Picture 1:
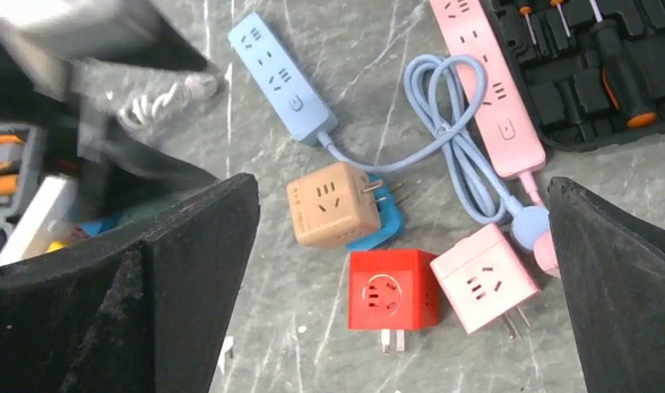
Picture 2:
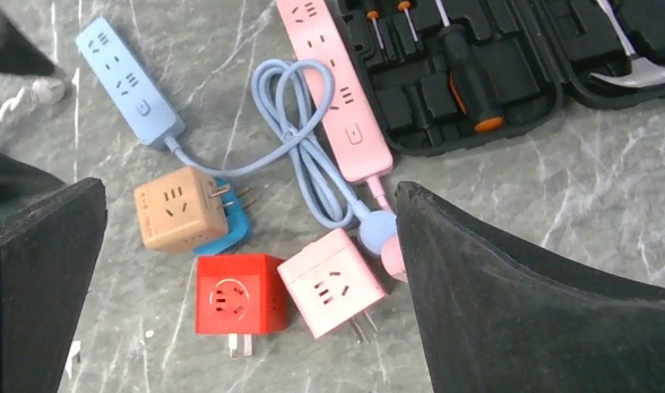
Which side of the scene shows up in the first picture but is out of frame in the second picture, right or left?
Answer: left
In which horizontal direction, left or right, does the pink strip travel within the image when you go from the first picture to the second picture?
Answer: left
